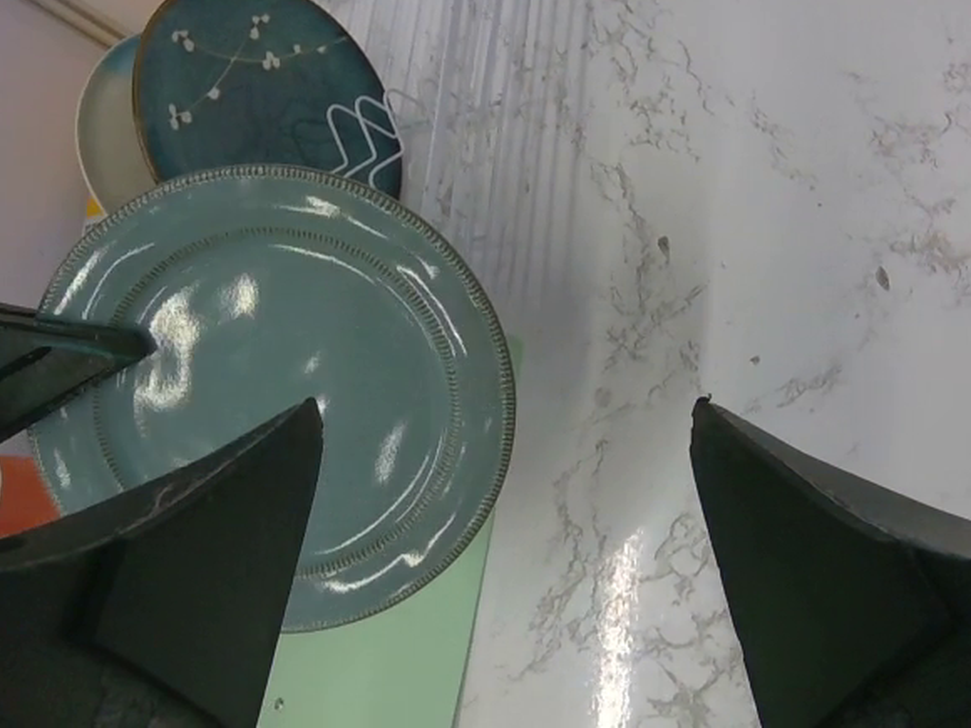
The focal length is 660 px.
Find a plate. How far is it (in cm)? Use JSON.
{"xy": [283, 285], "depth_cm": 29.9}
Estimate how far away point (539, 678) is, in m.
0.40
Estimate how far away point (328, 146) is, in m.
0.50
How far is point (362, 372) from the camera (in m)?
0.30
